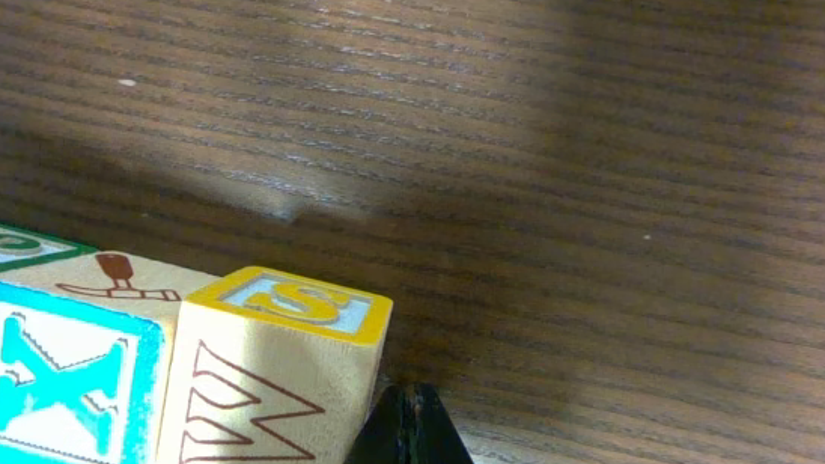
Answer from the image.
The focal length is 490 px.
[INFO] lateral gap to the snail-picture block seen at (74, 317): Left: 4.8 centimetres.
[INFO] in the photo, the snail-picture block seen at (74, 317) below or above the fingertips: Above.
